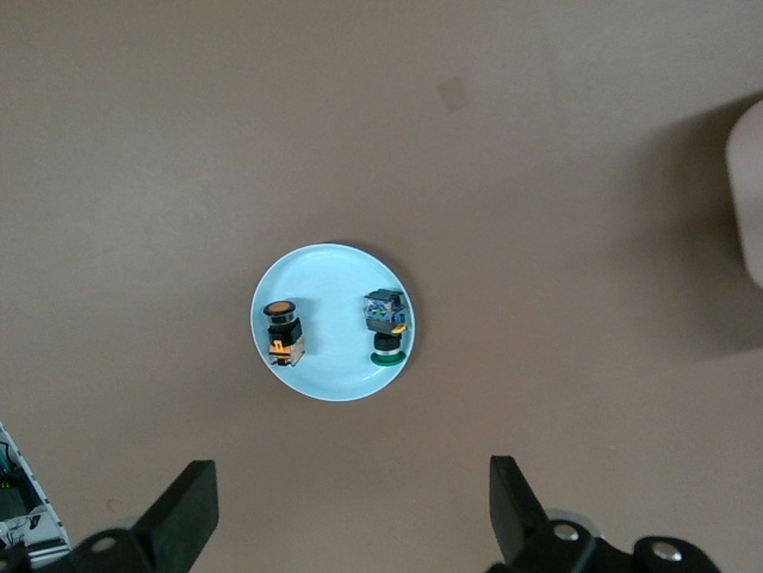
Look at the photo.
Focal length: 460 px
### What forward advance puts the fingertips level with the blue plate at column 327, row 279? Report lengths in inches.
14.2

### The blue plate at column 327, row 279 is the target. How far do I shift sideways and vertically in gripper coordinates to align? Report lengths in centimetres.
left 5.6; up 4.4

